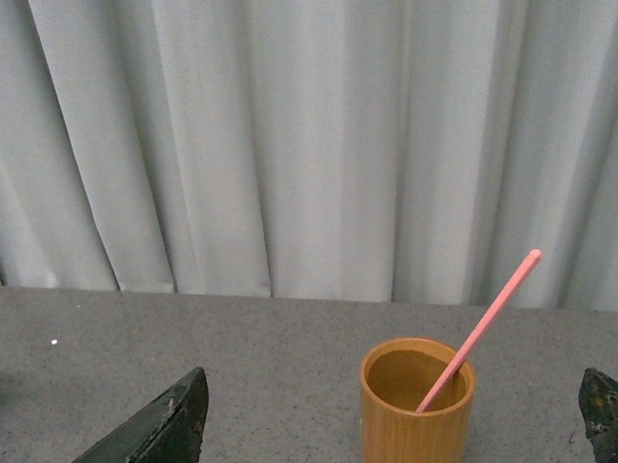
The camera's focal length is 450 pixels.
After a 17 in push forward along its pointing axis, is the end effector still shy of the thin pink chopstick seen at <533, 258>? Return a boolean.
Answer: false
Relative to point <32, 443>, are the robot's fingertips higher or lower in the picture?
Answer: In the picture, the robot's fingertips appear higher than point <32, 443>.
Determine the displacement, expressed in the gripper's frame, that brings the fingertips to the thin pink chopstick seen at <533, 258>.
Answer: Shift 112 mm right, 66 mm down and 186 mm forward.
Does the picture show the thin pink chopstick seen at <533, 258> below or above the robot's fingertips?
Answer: In the picture, the thin pink chopstick seen at <533, 258> is above the robot's fingertips.
